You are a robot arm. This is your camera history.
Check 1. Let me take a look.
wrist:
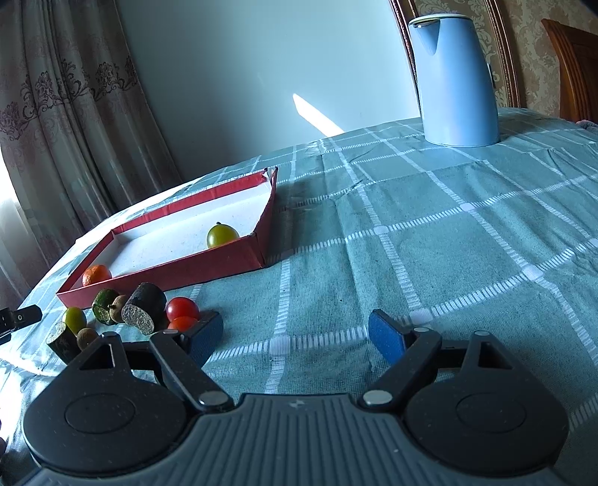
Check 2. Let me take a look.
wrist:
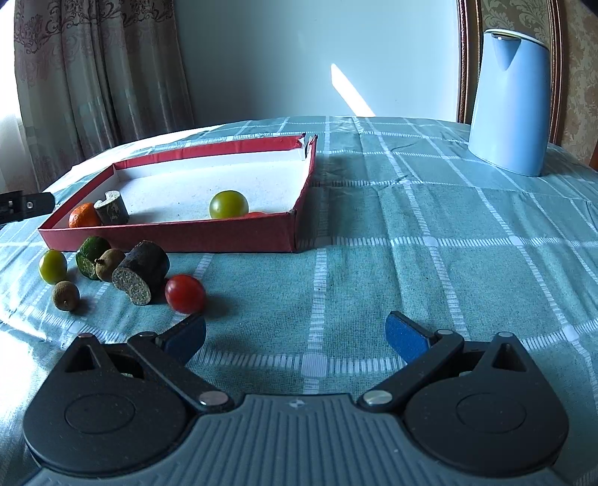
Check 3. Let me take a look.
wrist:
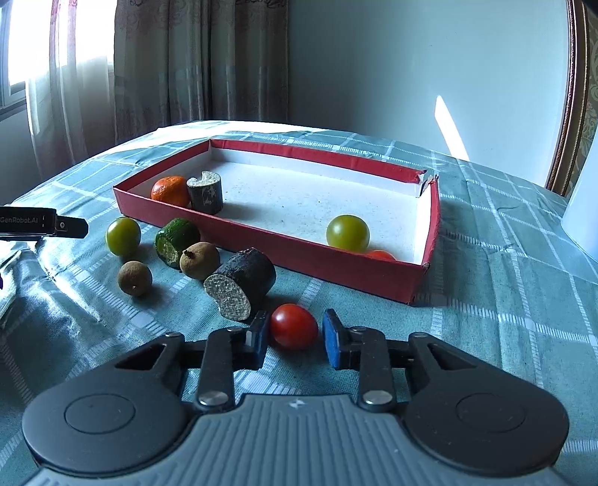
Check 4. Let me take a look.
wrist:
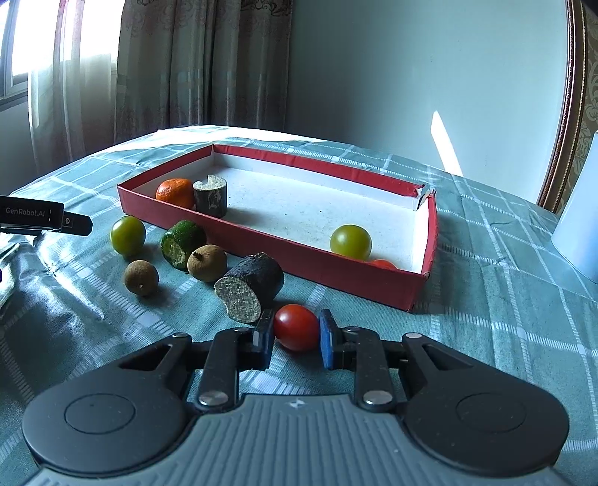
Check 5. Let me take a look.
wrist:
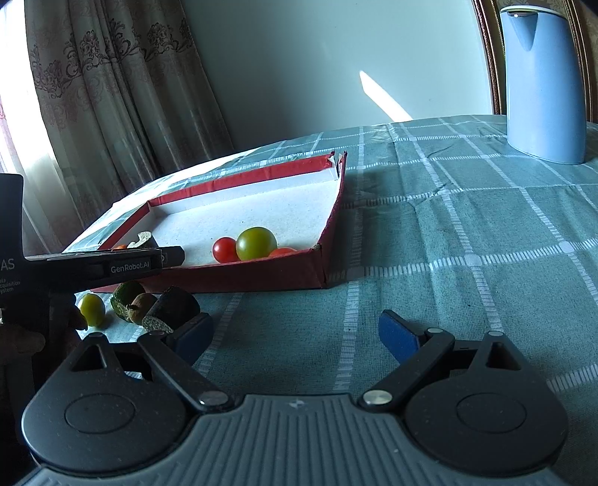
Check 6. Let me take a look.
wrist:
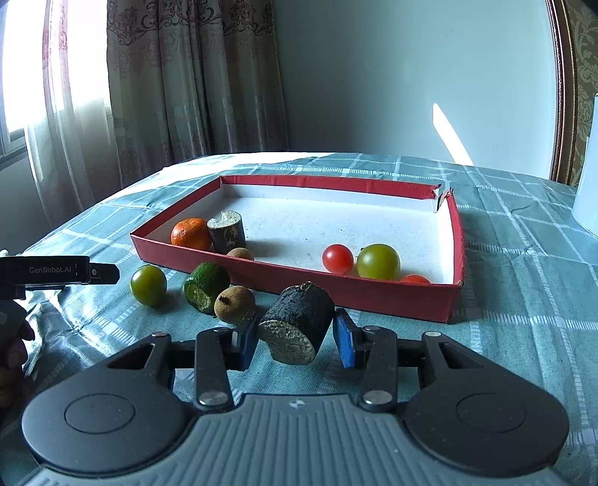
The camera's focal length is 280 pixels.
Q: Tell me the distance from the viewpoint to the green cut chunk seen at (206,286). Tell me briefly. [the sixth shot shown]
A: 20.1 cm.
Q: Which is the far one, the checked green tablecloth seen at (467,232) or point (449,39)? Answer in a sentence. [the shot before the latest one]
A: That would be point (449,39).
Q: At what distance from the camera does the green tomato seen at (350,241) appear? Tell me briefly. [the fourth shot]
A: Depth: 21.4 cm.
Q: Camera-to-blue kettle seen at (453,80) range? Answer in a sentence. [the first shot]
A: That's 32.5 cm.
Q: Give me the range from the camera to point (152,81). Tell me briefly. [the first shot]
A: 109.4 cm from the camera.
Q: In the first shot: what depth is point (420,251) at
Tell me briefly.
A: Roughly 20.3 cm.
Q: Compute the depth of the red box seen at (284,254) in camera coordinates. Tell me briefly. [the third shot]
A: Looks like 19.9 cm.
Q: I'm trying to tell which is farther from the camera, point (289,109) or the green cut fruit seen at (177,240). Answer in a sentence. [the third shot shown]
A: It would be point (289,109).
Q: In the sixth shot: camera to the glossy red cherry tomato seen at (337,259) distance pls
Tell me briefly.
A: 22.5 cm from the camera.
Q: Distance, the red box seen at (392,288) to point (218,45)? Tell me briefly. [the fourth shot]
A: Straight line: 112.4 cm.
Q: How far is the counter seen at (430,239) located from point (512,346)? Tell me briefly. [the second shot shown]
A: ~15.4 cm
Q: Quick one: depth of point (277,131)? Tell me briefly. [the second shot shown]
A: Around 50.1 cm.
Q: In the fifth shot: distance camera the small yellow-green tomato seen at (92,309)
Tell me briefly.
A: Maybe 22.4 cm.
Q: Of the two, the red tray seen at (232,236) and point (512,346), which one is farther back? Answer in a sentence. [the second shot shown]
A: My answer is the red tray seen at (232,236).
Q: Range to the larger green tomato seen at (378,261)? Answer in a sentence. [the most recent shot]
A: The camera is 20.2 cm from the larger green tomato seen at (378,261).
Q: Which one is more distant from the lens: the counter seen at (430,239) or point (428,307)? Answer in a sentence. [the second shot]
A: The counter seen at (430,239) is more distant.
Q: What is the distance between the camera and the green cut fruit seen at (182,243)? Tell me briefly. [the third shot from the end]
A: Approximately 20.3 cm.
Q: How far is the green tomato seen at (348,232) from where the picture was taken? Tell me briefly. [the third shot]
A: Close to 20.5 cm.
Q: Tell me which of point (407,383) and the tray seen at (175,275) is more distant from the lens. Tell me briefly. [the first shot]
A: The tray seen at (175,275), I'd say.
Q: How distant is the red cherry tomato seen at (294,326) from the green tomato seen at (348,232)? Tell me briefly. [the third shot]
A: 8.9 cm
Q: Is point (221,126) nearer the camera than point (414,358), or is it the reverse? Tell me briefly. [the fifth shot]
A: Going with point (414,358).
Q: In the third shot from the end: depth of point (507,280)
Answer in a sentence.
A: I'd say 22.8 cm.
